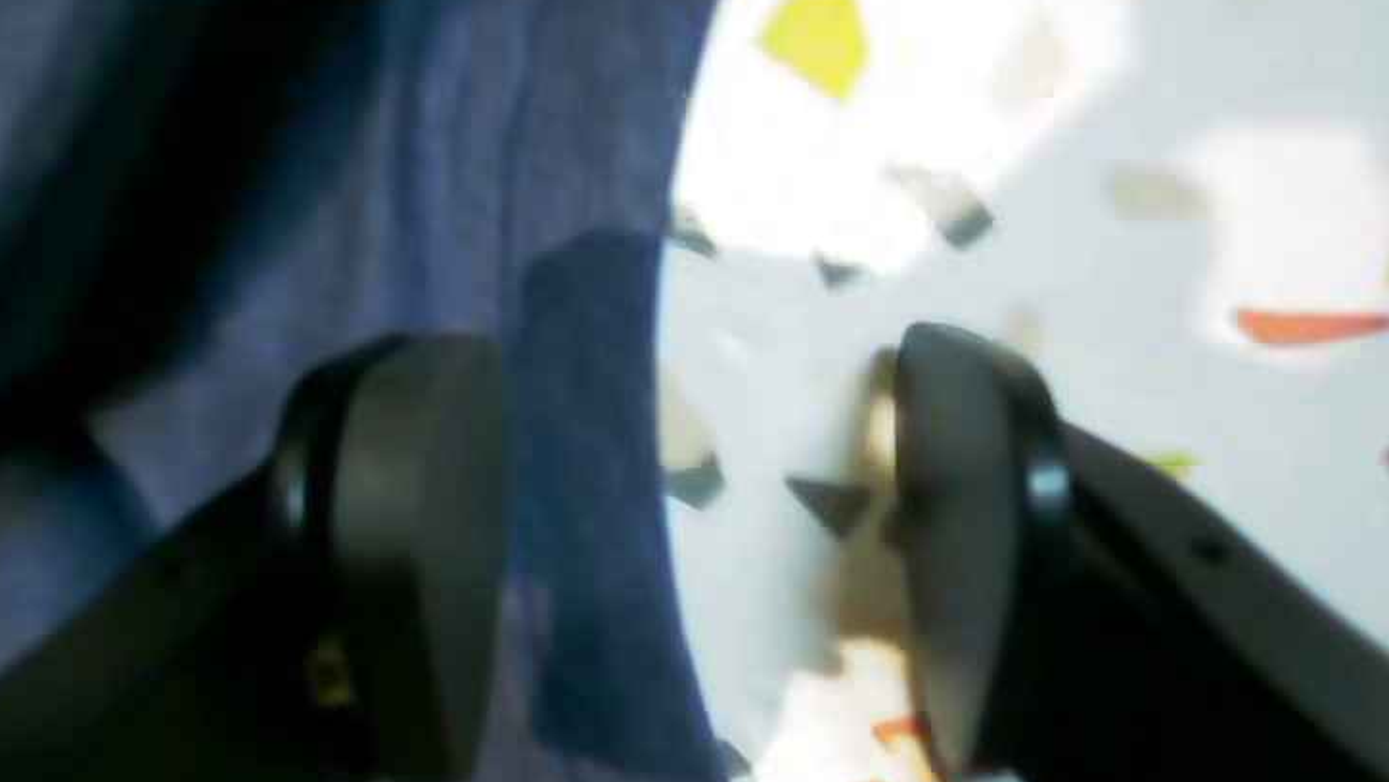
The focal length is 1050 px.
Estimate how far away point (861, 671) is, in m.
0.12
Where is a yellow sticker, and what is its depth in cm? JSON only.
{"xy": [817, 29], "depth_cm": 11.0}
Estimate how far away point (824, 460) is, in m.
0.12
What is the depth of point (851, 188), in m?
0.11
